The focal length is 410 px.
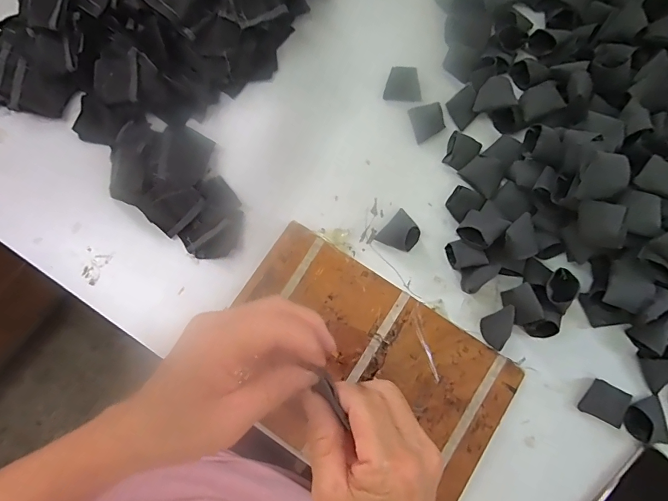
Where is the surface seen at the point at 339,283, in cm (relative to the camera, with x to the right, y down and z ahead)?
(0.6, 3.3, 40.8)

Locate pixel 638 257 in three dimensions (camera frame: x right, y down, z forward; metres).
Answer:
(0.276, 0.006, 0.369)

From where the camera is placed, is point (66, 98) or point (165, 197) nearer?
point (165, 197)

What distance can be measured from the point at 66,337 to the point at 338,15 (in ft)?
3.553

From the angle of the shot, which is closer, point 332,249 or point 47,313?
point 332,249

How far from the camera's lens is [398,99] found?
46.6cm

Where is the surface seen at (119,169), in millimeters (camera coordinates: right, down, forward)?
(-228, -86, 431)

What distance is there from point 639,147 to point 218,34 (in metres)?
0.441

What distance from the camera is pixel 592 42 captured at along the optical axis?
471 mm

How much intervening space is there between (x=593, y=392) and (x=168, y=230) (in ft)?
1.466

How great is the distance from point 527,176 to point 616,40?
0.677 feet

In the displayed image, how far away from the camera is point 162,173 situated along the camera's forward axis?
1.357 ft

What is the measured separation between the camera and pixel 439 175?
0.450 metres

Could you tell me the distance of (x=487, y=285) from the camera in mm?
423

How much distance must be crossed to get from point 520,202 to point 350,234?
7.09 inches

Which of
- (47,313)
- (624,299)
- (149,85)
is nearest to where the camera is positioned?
(624,299)

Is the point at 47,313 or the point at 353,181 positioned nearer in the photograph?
the point at 353,181

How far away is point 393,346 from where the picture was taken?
0.394 meters

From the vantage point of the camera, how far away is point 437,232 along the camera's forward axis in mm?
434

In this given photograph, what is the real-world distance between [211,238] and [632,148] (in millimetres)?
427

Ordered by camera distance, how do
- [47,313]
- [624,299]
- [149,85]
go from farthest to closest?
[47,313], [149,85], [624,299]

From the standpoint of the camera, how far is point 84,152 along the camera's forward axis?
17.55 inches

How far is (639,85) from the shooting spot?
407mm
